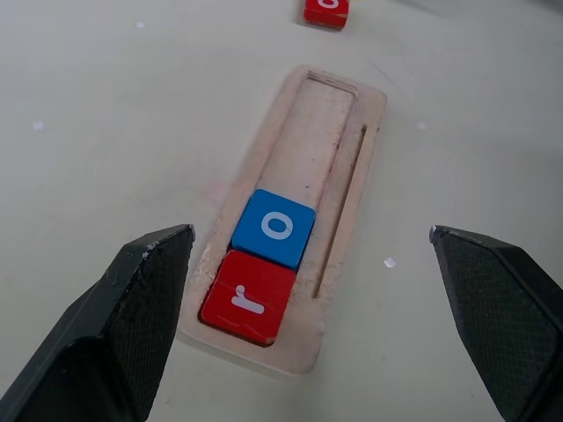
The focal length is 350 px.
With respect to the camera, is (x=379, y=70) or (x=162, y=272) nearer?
(x=162, y=272)

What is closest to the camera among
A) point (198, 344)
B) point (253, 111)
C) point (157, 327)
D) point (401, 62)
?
point (157, 327)

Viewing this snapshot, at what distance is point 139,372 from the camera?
0.067 metres

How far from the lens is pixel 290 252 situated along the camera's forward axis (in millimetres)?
152

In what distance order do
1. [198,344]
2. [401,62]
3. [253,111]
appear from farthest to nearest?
[401,62], [253,111], [198,344]

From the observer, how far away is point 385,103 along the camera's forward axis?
0.696 feet

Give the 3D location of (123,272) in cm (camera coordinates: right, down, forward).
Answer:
(-3.1, 1.2, 6.8)

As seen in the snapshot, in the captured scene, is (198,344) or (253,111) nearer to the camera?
(198,344)

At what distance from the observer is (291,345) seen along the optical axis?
140 millimetres

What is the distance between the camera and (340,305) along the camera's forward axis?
0.504ft

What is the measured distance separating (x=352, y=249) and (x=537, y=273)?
100 mm

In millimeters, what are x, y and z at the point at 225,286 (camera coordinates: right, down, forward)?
(-23, 30, 141)

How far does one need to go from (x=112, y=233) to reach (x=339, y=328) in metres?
0.109

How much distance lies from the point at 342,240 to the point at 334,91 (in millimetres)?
99

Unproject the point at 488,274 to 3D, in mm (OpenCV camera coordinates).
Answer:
(46, 14, 75)

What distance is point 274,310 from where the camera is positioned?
140mm

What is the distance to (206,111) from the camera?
194mm

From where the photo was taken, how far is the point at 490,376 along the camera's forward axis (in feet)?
0.246

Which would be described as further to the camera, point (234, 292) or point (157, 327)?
point (234, 292)

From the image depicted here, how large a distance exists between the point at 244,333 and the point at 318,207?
0.231 feet

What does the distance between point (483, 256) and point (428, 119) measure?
0.525 ft

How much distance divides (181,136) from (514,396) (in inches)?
6.73

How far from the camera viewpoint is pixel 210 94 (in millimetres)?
200
